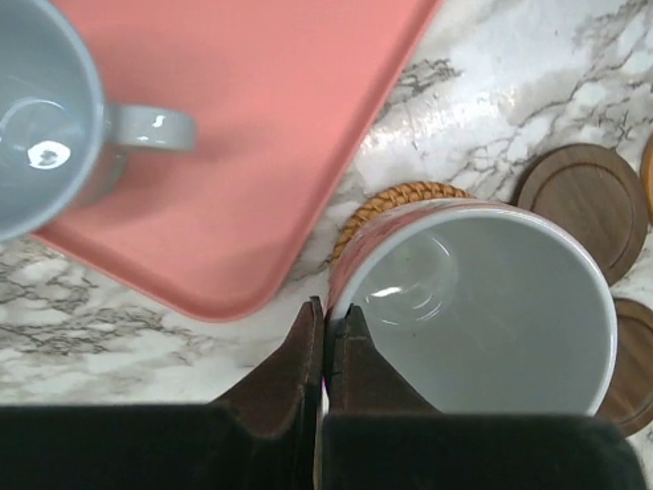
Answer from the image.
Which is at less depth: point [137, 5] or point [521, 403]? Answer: point [521, 403]
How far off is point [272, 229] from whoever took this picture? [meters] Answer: 0.272
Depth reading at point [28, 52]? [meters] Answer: 0.191
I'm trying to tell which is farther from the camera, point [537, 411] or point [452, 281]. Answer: point [452, 281]
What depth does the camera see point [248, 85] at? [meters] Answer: 0.264
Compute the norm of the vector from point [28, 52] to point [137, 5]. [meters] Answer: 0.080
